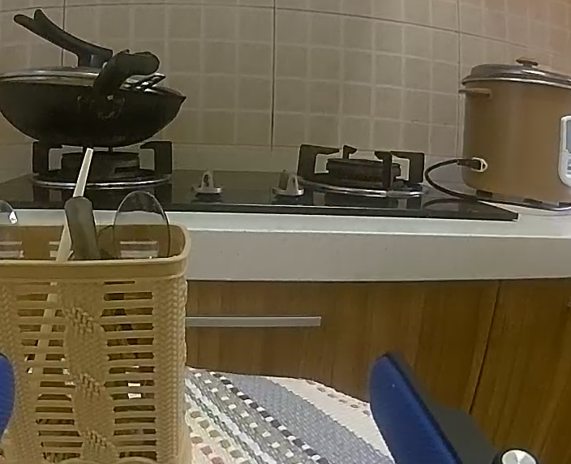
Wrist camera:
Operator: Depth check: which is nearer the camera, the point at (x=346, y=411) or the point at (x=102, y=298)?
Robot: The point at (x=102, y=298)
Operator: Depth check: which is nearer the camera, the point at (x=334, y=311) or the point at (x=83, y=299)?
Robot: The point at (x=83, y=299)
Operator: Depth check: which is nearer the camera, the point at (x=470, y=199) or the point at (x=109, y=320)?
Robot: The point at (x=109, y=320)
Operator: How far into the scene is the point at (x=329, y=126), counting from the camera?
Robot: Roughly 106.7 cm
